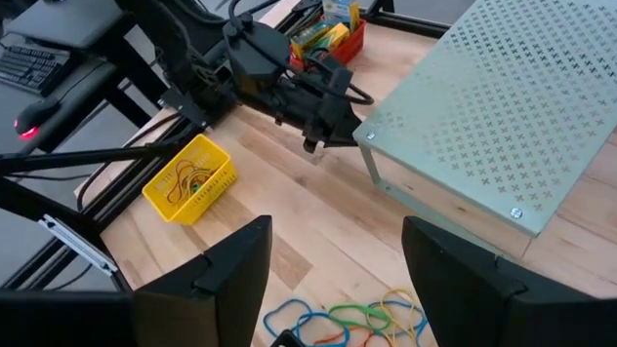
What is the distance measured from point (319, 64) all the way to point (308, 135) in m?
0.096

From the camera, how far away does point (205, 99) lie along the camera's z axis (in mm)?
680

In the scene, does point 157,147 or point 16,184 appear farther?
point 157,147

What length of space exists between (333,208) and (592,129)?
0.323 meters

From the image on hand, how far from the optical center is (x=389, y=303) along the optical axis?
0.404 m

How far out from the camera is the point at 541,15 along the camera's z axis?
393mm

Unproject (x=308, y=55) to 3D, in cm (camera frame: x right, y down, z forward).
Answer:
(0.1, -22.8, 60.8)

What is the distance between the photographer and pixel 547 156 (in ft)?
0.991

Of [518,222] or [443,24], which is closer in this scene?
[518,222]

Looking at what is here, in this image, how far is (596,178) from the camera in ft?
1.330

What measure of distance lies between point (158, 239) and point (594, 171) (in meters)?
0.683

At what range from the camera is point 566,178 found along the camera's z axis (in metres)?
0.286

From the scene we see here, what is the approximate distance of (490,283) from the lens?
2.44 inches

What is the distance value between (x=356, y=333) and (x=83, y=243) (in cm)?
49.7

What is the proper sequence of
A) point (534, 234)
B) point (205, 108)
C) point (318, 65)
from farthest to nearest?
point (205, 108) > point (318, 65) > point (534, 234)

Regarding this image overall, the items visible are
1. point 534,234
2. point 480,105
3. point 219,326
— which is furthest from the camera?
point 480,105

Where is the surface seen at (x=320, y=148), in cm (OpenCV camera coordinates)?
(2.2, -4.5, 57.3)

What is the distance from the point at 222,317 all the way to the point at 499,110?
373 mm

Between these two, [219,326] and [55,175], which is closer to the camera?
[219,326]

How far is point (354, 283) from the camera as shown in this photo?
0.432m

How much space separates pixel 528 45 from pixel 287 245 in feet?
1.358

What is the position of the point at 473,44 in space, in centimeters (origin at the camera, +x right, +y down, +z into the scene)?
(21.3, -16.6, 40.5)

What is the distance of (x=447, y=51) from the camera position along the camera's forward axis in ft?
1.358
